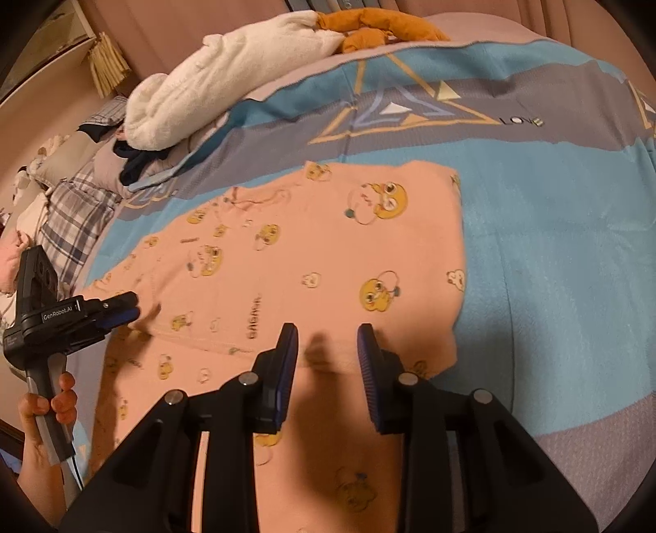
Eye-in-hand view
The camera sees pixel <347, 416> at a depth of 11 centimeters.
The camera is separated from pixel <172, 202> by 35 centimeters.
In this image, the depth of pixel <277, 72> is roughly 38 centimeters.
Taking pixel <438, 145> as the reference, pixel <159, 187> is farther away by 30 centimeters.
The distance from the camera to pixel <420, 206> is 15 centimeters.
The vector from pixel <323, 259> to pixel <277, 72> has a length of 44 centimeters.
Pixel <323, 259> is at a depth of 17 centimeters.
